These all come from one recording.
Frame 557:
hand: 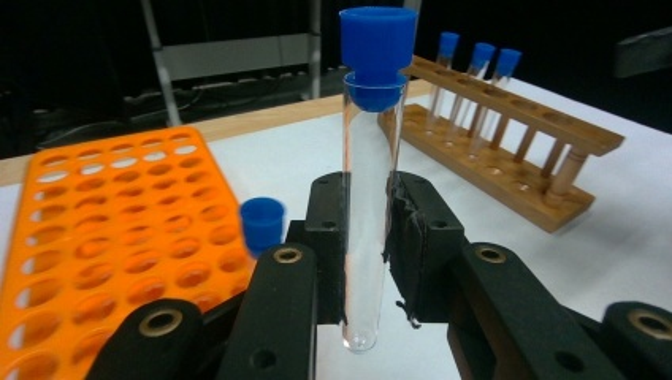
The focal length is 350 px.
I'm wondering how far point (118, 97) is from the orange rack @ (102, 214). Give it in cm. Around 149 centimetres.
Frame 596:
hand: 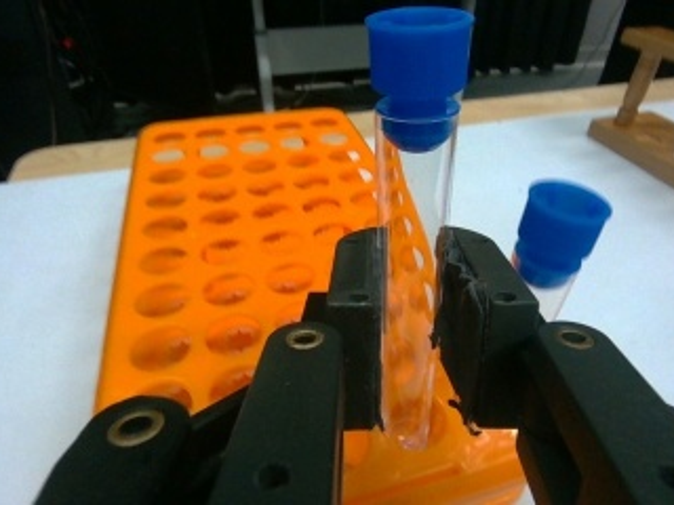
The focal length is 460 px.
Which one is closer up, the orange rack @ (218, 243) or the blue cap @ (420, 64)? The blue cap sits closer.
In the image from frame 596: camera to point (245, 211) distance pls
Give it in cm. Roughly 21 centimetres from the viewpoint.
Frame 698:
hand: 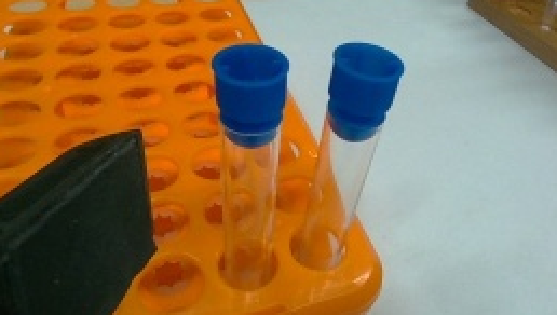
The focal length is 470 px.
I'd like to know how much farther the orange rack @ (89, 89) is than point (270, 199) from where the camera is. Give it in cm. Roughly 8 centimetres.
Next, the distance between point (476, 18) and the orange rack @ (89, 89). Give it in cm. I get 32 centimetres.
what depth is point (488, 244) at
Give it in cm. It's about 21 centimetres away.
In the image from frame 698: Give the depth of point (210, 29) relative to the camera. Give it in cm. Somewhere near 24 centimetres.
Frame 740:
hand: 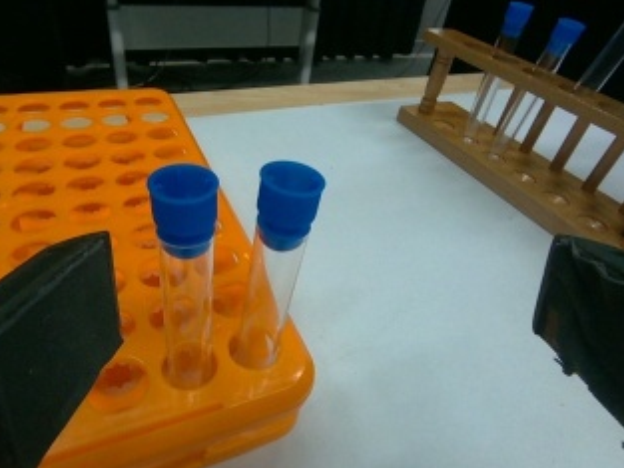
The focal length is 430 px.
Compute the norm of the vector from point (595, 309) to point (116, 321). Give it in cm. Close to 9 centimetres.
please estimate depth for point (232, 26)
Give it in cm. 164 centimetres or so.
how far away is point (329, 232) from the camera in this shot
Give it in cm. It's roughly 28 centimetres from the lens.
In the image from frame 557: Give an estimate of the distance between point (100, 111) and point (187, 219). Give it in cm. approx 163 centimetres
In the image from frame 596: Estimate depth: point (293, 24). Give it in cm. 173 centimetres from the camera.
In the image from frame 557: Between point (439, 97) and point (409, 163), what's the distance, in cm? Close to 8 centimetres.
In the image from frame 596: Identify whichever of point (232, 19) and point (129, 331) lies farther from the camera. Looks like point (232, 19).
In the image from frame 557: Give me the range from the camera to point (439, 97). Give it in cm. Somewhere near 38 centimetres.
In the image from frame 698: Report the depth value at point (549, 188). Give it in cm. 24 centimetres from the camera.
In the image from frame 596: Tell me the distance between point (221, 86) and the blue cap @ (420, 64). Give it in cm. They're about 214 centimetres apart.
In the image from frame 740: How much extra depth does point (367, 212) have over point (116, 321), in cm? My estimate is 22 centimetres.
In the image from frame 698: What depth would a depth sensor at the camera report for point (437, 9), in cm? Close to 39 centimetres.
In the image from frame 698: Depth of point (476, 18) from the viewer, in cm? 38 centimetres from the camera.
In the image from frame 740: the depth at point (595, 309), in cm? The depth is 8 centimetres.
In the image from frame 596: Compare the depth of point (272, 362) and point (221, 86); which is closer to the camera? That would be point (272, 362).
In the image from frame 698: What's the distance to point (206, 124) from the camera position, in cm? 19 centimetres from the camera.
